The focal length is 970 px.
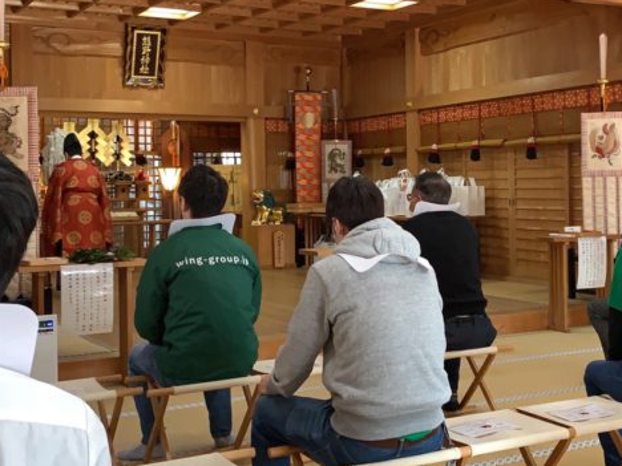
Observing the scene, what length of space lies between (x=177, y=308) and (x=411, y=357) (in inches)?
54.0

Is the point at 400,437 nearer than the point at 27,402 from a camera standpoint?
No

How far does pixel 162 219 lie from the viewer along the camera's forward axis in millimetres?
12116

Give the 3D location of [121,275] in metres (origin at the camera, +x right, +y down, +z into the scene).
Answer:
(-1.17, 0.26, 6.30)

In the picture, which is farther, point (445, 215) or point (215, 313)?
point (445, 215)

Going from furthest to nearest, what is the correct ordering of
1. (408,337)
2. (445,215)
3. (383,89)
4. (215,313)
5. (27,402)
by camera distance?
1. (383,89)
2. (445,215)
3. (215,313)
4. (408,337)
5. (27,402)

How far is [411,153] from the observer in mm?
12034

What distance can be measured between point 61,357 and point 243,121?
6.94m

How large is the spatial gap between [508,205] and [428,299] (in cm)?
796

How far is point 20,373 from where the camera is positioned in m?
1.28

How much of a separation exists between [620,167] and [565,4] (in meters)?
2.20

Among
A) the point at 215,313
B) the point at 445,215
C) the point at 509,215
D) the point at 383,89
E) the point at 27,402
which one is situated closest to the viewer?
the point at 27,402

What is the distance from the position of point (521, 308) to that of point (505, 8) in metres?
3.77

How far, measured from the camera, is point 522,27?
10.0 m

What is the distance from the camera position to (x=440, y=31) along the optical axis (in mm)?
11491

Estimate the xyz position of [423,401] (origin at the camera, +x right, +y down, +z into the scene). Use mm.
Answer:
(332, 498, 2871)

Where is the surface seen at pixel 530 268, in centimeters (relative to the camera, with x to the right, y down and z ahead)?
(237, 39, 1032)

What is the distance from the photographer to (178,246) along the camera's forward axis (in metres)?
3.92

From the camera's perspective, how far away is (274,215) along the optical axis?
503 inches

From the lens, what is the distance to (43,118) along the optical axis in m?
12.3

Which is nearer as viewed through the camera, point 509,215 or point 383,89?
point 509,215

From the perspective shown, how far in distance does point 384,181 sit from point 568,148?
7.93ft

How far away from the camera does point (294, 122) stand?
13211 mm
